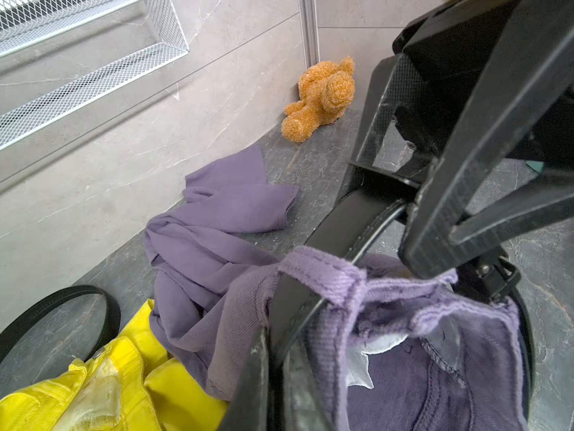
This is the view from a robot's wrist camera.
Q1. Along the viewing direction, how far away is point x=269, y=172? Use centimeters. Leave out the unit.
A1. 61.5

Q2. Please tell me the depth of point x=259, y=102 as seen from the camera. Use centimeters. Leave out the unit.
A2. 69.0

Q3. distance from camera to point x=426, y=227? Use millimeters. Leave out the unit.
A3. 75

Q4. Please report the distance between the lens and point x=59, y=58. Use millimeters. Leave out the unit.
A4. 368

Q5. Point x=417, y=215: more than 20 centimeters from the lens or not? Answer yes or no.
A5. No.

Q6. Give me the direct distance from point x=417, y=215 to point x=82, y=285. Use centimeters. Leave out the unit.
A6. 60.1

